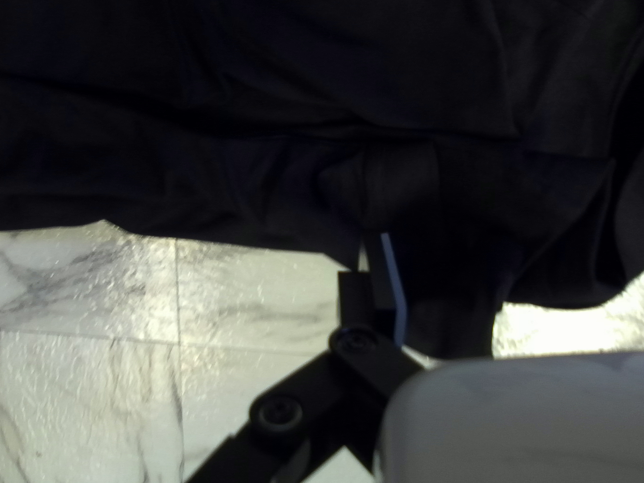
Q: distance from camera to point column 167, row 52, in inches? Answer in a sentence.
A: Point column 167, row 52 sits about 10.4 inches away.
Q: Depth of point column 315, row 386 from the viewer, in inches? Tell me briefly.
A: About 3.9 inches from the camera.
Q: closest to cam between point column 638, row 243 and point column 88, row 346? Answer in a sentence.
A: Pretty sure it's point column 638, row 243.
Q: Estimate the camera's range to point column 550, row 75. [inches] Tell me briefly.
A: Roughly 9.3 inches from the viewpoint.
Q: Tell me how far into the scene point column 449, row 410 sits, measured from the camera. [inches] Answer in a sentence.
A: The camera is 2.7 inches from point column 449, row 410.
